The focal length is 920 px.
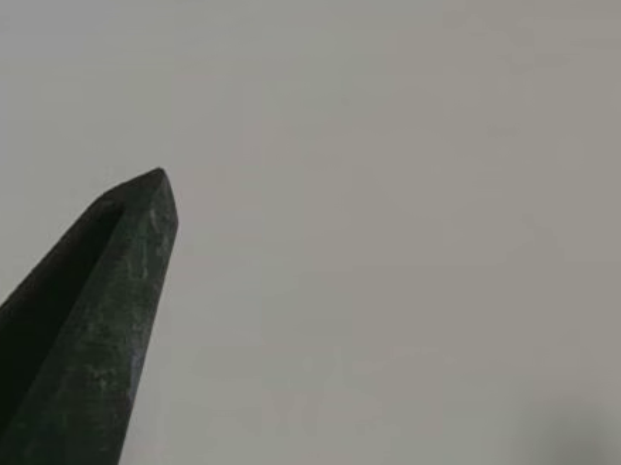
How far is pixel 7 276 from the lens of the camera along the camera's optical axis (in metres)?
0.27

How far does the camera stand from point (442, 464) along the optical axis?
194 mm

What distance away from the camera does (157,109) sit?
313mm

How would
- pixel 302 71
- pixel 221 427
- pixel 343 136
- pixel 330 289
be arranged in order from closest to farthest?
pixel 221 427, pixel 330 289, pixel 343 136, pixel 302 71

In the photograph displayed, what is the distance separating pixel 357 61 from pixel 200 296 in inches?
4.14

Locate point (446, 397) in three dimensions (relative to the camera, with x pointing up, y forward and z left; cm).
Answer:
(-3.8, 20.6, -3.1)

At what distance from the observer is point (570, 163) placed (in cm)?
24.9

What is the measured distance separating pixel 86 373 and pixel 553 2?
0.835 feet

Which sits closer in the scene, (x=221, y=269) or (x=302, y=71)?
(x=221, y=269)

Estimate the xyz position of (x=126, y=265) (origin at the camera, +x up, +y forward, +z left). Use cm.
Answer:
(-0.4, 10.7, 2.0)

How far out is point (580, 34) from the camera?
11.41 inches

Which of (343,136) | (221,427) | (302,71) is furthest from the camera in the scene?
(302,71)

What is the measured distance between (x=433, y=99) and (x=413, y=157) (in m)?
0.03

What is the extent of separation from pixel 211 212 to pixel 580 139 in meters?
0.11

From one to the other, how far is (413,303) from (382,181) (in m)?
0.05

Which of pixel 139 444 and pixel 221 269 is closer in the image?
pixel 139 444

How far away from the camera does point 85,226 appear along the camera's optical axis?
0.361 ft

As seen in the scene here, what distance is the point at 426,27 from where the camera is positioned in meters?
0.31

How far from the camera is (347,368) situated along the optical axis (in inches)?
8.61

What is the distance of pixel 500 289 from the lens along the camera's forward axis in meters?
0.22

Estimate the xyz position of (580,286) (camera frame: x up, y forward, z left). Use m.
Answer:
(-0.013, 0.218, -0.067)

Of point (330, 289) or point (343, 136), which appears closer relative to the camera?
point (330, 289)

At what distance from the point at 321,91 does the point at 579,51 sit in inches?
3.31
